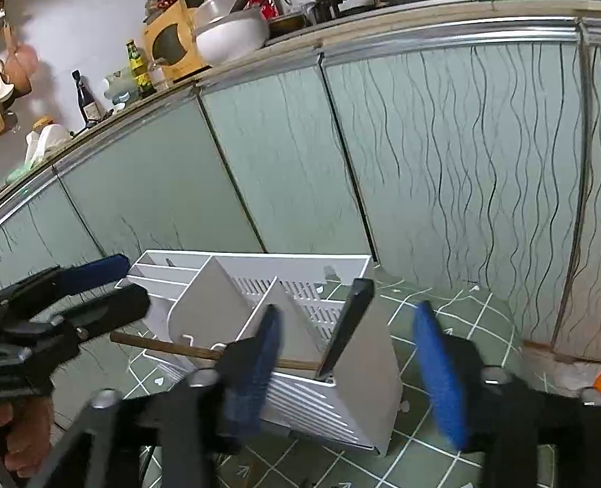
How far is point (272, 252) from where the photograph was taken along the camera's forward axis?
1147mm

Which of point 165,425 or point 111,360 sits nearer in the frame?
point 165,425

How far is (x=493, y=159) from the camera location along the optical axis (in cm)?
46.4

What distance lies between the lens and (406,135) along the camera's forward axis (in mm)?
551

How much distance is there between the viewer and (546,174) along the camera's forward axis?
41.2cm

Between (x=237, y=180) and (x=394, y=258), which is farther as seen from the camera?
(x=237, y=180)

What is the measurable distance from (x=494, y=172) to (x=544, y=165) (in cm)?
8.8

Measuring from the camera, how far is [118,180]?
771mm

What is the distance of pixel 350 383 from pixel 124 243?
2.613 ft

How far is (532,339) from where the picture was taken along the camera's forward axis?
0.617 metres

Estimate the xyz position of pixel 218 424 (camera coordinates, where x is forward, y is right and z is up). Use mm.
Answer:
(73, -21, -43)

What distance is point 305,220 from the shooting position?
90.7 centimetres

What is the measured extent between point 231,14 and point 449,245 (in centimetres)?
71.5

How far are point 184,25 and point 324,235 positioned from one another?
0.874 metres

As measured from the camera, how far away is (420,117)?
51.2 cm

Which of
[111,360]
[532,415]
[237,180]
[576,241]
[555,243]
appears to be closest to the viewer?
[532,415]

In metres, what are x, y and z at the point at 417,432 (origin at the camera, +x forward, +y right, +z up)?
(0.275, 0.105, -0.180)

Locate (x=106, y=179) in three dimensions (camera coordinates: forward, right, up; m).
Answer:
(0.746, -0.488, 0.153)

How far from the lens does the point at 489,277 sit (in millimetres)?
612

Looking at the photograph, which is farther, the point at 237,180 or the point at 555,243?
the point at 237,180

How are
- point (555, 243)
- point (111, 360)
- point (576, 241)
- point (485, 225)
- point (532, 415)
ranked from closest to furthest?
point (532, 415) < point (576, 241) < point (555, 243) < point (485, 225) < point (111, 360)

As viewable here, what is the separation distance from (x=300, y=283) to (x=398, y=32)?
0.425 m

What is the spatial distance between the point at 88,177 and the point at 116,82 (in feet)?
2.224
